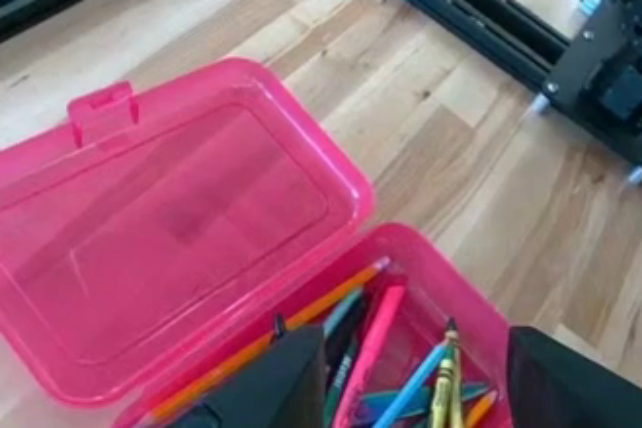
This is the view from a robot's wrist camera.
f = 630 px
1. How far apart sideways are the gripper tips and the box seen at (157, 225), and in what direction? Answer in a sentence.
To be in line with the box seen at (157, 225), the fingertips should slide 137 mm left.
2. If the end effector travels 100 mm straight along where it's pointed, does it stop short of the pink pen seen at (391, 299)? Reply YES or NO.
YES
3. In this picture, how far from the camera is the box seen at (157, 225)? Answer in a sentence.
The z-distance from the camera to the box seen at (157, 225) is 379 mm.
